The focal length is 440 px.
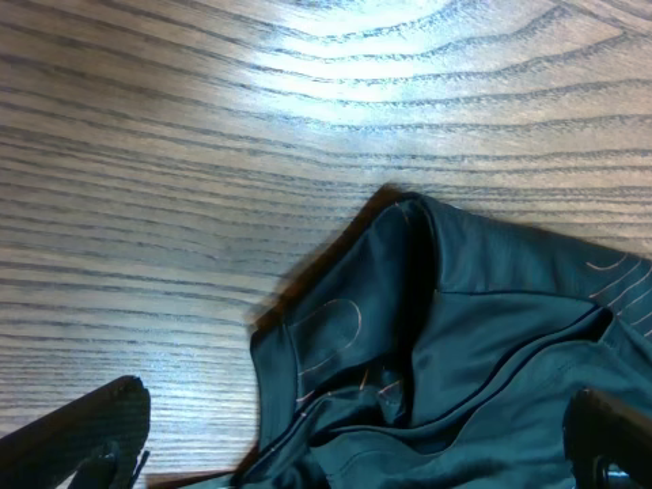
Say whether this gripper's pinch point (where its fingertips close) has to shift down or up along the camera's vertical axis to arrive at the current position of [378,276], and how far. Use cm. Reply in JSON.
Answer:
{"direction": "up", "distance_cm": 2.1}

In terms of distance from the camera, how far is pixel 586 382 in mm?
224

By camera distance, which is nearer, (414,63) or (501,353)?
(414,63)

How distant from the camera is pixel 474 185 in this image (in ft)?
0.580

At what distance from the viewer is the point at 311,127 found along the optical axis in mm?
157

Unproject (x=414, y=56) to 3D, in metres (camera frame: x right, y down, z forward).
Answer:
(0.032, -0.067, 0.154)

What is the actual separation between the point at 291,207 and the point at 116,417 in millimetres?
96

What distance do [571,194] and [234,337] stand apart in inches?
6.20

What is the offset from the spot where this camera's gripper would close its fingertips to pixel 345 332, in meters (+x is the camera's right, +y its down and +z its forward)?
(0.002, 0.002, 0.089)

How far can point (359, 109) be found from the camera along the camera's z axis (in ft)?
0.516

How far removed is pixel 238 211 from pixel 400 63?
0.078 m

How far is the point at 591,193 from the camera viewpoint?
0.620 ft

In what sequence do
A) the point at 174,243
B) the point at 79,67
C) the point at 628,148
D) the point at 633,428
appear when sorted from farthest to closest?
the point at 628,148 > the point at 174,243 > the point at 79,67 > the point at 633,428

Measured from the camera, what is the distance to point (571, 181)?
184 mm

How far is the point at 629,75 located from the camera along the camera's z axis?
0.562 ft

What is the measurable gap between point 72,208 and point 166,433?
10.3 cm

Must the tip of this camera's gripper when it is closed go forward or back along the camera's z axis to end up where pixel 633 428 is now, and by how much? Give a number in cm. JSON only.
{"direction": "back", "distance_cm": 2.6}

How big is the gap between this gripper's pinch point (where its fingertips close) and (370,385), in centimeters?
10.6

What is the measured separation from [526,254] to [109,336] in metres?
0.173

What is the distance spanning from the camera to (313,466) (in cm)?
21.1

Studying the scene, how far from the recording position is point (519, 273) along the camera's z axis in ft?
0.620

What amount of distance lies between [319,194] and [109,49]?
0.080 meters

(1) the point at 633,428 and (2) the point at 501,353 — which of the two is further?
(2) the point at 501,353

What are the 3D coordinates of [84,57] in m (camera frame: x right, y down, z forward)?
(-0.072, -0.056, 0.138)

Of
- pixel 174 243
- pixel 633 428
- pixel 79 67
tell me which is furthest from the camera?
pixel 174 243

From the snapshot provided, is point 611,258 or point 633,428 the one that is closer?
point 633,428

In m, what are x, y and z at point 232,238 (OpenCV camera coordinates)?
(-0.034, -0.002, 0.167)
